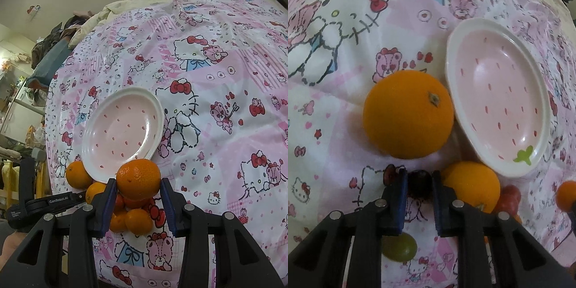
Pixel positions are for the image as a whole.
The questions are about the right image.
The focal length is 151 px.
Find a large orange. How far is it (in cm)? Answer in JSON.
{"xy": [408, 114], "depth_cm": 8.0}
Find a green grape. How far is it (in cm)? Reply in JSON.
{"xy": [399, 248], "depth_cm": 9.6}
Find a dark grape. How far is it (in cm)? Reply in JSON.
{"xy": [419, 182], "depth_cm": 11.0}
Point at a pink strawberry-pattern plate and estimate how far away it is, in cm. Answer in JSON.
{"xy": [500, 95], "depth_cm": 16.6}
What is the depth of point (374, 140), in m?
0.090
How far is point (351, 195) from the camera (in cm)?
9.8
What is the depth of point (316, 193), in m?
0.086
